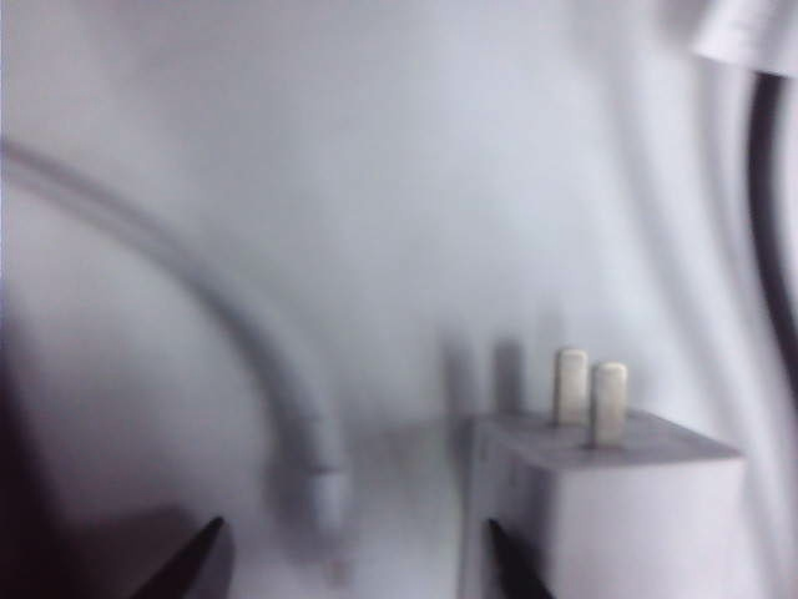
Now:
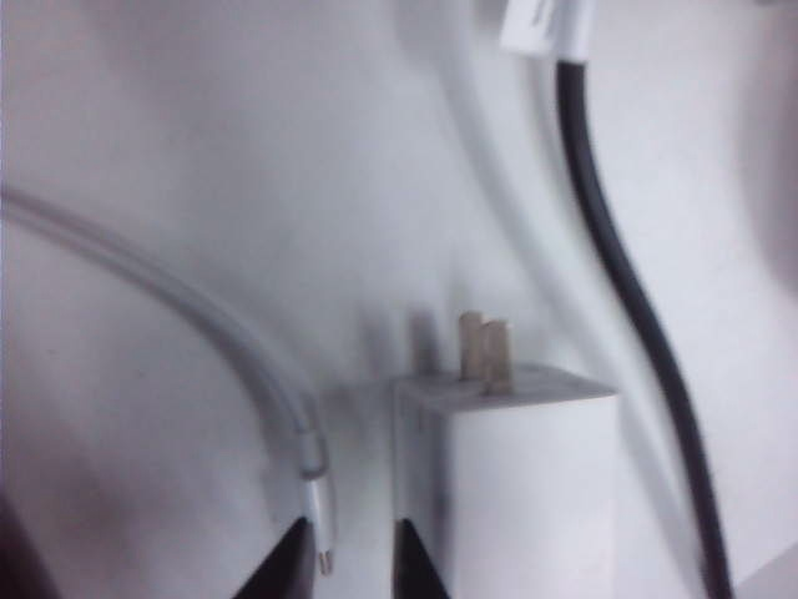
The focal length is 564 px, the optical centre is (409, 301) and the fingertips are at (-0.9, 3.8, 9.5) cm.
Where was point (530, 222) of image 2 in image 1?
[679, 254]
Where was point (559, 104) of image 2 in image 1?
[749, 125]
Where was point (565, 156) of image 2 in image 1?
[745, 185]
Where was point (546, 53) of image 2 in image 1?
[747, 63]
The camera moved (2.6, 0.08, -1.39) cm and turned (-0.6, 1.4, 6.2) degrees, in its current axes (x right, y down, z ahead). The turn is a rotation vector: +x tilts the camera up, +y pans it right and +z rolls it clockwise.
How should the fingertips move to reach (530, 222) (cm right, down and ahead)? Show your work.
In image 1: (679, 254)
Lens distortion: small
Corrected for the turn = (679, 254) rotated by (0.6, -1.4, -6.2) degrees = (656, 221)
Parallax in x = 656 − 530 = 126 px
Pixels from centre = 656 − 409 = 247 px
Depth = (focal length × move right − pixels from centre × move ahead) / parallax = (564 × 2.6 − 247 × (-1.39)) / 126 = (1466.4 − (-343.33)) / 126 = 1809.73 / 126 = 14.4 cm
Right of the camera = (x − centre x) × depth / focal length = (530 − 409) × 14.4 / 564 = 3.1 cm
Down from the camera = (y − centre y) × depth / focal length = (222 − 301) × 14.4 / 564 = -2.0 cm
Offset = (right, down, depth) − fingertips = (3.1, -2.0, 14.4) − (-0.9, 3.8, 9.5) = (4.0, -5.8, 4.9) cm
Would the fingertips close on that exact spot? no
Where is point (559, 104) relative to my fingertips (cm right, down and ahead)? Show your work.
In image 1: (749, 125)
Lens distortion: small
Corrected for the turn = (749, 125) rotated by (0.6, -1.4, -6.2) degrees = (711, 86)
Parallax in x = 711 − 559 = 152 px
Pixels from centre = 711 − 409 = 302 px
Depth = (focal length × move right − pixels from centre × move ahead) / parallax = (564 × 2.6 − 302 × (-1.39)) / 152 = (1466.4 − (-419.78)) / 152 = 1886.18 / 152 = 12.4 cm
Right of the camera = (x − centre x) × depth / focal length = (559 − 409) × 12.4 / 564 = 3.3 cm
Down from the camera = (y − centre y) × depth / focal length = (104 − 301) × 12.4 / 564 = -4.3 cm
Offset = (right, down, depth) − fingertips = (3.3, -4.3, 12.4) − (-0.9, 3.8, 9.5) = (4.2, -8.1, 2.9) cm
Would the fingertips close on that exact spot? no
